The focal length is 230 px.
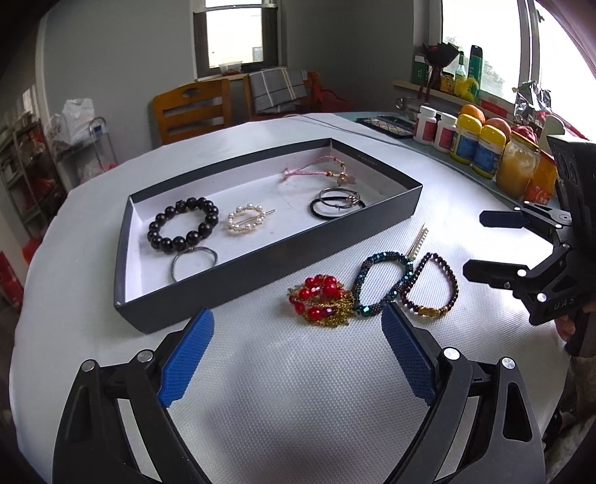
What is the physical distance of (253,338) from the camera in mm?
146

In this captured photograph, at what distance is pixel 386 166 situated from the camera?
0.818ft

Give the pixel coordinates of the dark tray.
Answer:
[268, 261]

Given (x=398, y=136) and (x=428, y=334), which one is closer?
(x=428, y=334)

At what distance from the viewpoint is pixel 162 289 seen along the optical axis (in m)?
0.124

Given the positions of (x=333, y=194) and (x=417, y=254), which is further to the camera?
(x=333, y=194)

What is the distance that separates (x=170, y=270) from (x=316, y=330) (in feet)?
0.451

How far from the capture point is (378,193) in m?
0.275

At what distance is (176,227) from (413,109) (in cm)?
84.3

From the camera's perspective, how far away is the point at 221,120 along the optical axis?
1.055 meters

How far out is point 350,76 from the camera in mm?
1061

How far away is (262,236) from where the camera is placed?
21.6 cm

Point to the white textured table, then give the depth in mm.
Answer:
(298, 391), 120 mm

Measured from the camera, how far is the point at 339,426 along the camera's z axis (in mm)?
102

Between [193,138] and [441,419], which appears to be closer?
[441,419]

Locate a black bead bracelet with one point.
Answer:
[184, 229]

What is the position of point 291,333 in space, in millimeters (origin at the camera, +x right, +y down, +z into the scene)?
(-5, 60, 150)

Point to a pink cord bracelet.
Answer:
[317,171]

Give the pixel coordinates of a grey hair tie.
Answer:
(194,263)

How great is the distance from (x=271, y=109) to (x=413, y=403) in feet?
4.177

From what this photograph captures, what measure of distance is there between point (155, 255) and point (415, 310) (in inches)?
9.45

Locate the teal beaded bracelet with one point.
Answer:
(384,283)

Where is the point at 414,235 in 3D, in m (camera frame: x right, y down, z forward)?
(0.122, -0.011, 0.220)
